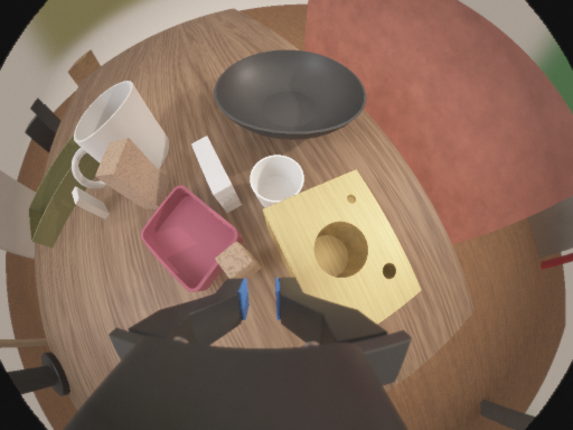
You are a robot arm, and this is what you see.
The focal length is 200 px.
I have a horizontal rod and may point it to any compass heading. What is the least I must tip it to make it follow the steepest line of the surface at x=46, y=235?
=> 90 degrees
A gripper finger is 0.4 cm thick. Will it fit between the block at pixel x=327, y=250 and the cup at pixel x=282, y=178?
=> Yes
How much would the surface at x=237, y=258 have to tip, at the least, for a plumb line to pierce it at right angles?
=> 0 degrees
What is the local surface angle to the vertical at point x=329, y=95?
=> 54 degrees
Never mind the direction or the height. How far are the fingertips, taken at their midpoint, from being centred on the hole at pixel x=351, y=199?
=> 9.1 cm
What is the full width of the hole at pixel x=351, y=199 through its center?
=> 0.8 cm
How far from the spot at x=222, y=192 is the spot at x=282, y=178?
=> 7.1 cm
